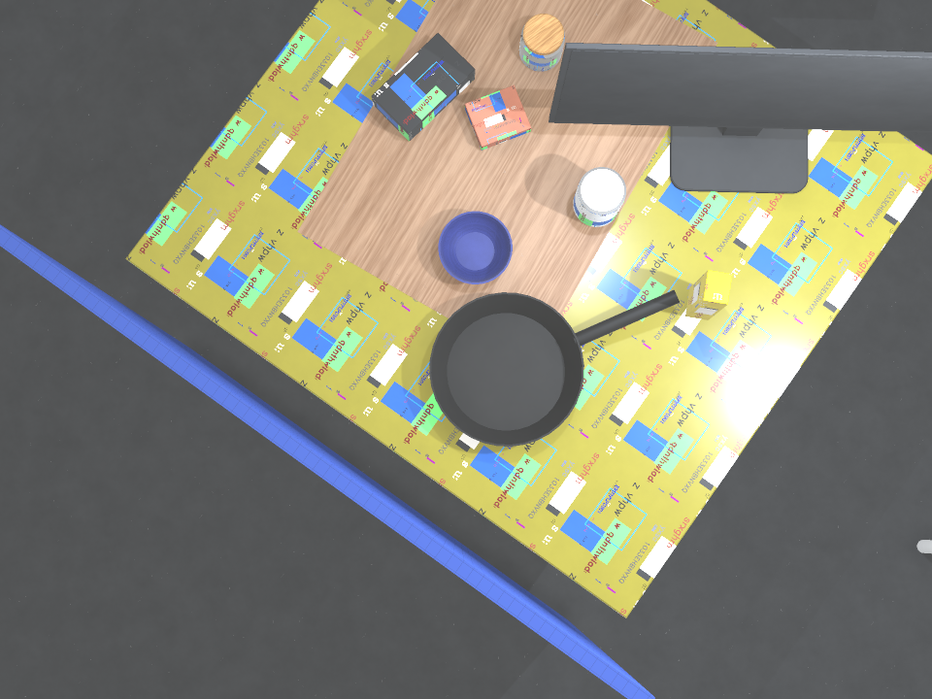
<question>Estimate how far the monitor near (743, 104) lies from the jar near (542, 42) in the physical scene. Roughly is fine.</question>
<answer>0.3 meters.</answer>
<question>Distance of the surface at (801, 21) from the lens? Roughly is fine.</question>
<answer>3.5 meters.</answer>
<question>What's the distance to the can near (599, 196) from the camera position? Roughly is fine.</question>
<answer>2.4 meters.</answer>
